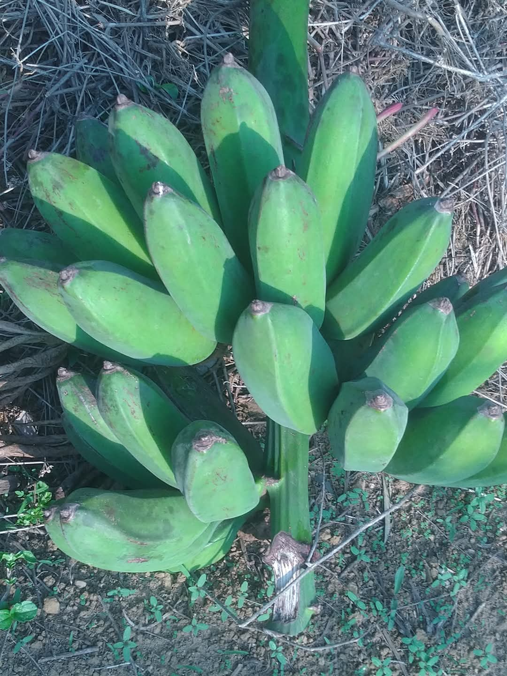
Q1. Please, the length of the dry stick on ground near (331, 554)? Reply in plain English.
A1. Around 13.9 centimeters long.

Q2. From this photo, how wide is the green banana near (237, 145)? Reply in plain English.
A2. That'd be about 4.5 centimeters.

Q3. Width across the banana stem near (288, 526), please. Reply in plain English.
A3. 2.3 centimeters or so.

Q4. Tell me how wide the dry stick on ground near (331, 554) is. Reply in plain English.
A4. It measures about 0.4 centimeters.

Q5. How wide does the pink plant stem near (408, 133) measure? Reply in plain English.
A5. About 0.5 centimeters.

